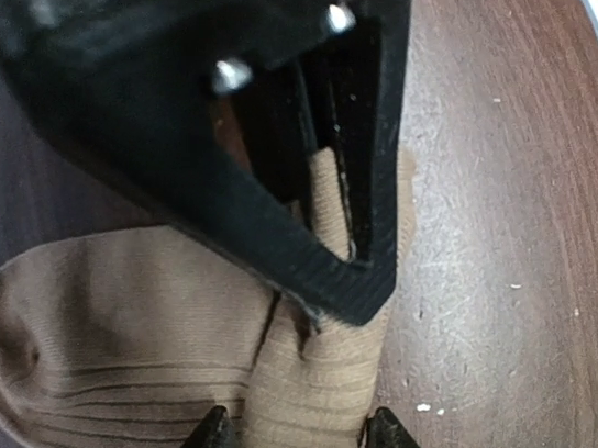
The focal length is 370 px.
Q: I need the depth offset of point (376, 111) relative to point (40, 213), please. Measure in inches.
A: -1.5 in.
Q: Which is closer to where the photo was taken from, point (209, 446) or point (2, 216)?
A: Point (209, 446).
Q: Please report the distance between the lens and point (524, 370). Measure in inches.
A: 4.3 in.
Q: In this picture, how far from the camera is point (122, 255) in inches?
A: 4.1 in.
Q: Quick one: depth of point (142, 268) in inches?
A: 4.1 in.
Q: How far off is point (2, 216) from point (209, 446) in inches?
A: 4.3 in.
